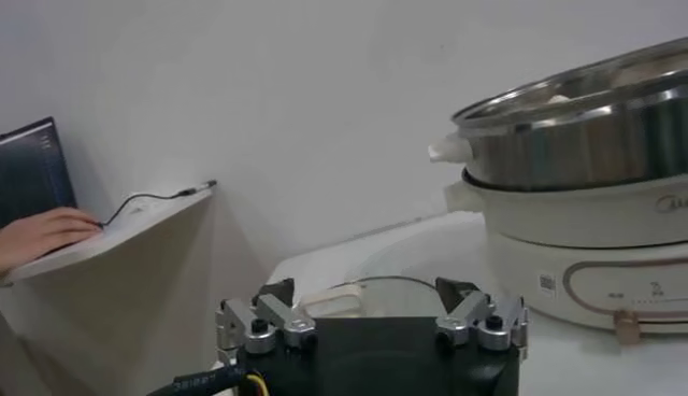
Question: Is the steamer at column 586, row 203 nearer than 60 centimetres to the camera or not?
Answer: Yes

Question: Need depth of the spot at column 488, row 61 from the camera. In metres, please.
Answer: Roughly 0.665 metres from the viewpoint.

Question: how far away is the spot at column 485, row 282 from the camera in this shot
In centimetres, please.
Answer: That's 46.5 centimetres.

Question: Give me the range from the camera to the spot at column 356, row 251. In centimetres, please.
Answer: I'd estimate 71.1 centimetres.

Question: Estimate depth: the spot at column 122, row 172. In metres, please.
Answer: Around 0.802 metres.

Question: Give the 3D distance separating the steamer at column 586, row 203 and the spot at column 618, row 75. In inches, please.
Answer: Roughly 10.7 inches in a straight line.

